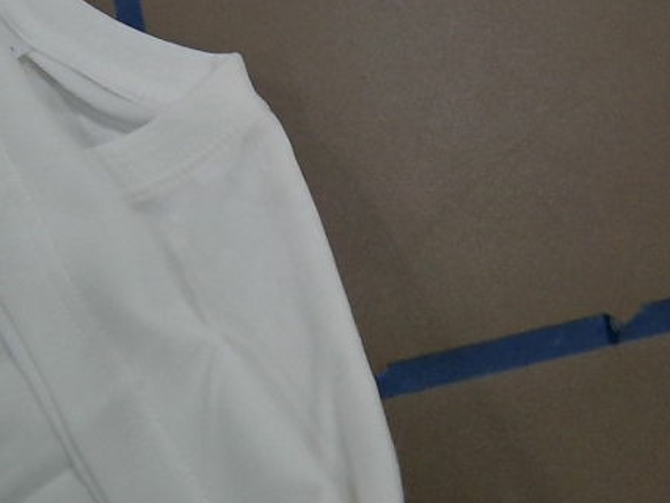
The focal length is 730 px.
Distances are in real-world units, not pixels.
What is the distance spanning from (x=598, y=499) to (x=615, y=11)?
17.0 centimetres

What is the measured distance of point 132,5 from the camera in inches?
10.81

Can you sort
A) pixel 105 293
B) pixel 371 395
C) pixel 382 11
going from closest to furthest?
pixel 371 395 < pixel 105 293 < pixel 382 11

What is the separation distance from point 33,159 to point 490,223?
0.15m

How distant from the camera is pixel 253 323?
8.87 inches

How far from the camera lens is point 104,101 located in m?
0.25

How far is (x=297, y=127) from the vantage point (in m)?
0.25

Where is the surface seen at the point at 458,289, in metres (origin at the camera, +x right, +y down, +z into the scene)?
(0.038, 0.012, 0.228)

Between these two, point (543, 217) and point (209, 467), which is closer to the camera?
point (209, 467)

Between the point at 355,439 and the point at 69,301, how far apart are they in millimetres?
99

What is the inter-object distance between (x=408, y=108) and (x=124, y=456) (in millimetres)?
147

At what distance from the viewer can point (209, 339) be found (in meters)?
0.22

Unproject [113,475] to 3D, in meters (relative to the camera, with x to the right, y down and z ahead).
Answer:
(-0.064, 0.065, 0.208)

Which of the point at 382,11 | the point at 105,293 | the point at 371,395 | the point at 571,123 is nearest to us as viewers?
the point at 371,395

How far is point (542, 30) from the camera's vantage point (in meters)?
0.27

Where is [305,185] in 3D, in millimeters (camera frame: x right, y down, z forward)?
(-10, -21, 231)

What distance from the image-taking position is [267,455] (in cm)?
20.0

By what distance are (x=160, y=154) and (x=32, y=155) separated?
0.04 metres

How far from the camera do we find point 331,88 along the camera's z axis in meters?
0.26

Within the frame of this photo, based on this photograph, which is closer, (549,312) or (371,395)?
(371,395)

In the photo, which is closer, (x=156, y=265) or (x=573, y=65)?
(x=156, y=265)

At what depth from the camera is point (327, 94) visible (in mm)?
257

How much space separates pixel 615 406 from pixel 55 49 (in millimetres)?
221
